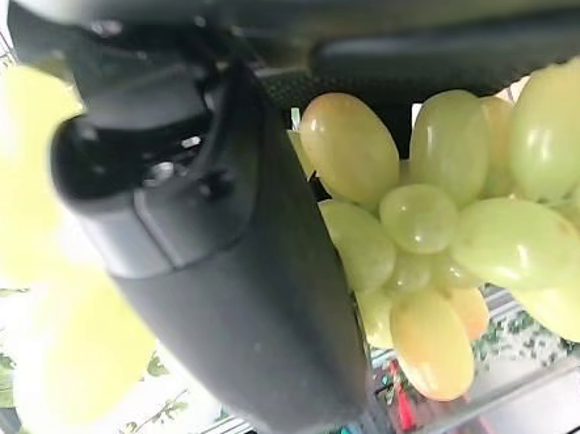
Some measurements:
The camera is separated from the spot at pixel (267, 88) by 0.086 m.
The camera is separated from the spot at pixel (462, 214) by 0.095 m.
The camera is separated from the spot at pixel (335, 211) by 0.098 m.
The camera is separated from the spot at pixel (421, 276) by 0.102 m.
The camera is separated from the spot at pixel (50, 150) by 0.058 m.
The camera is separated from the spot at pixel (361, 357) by 0.086 m.
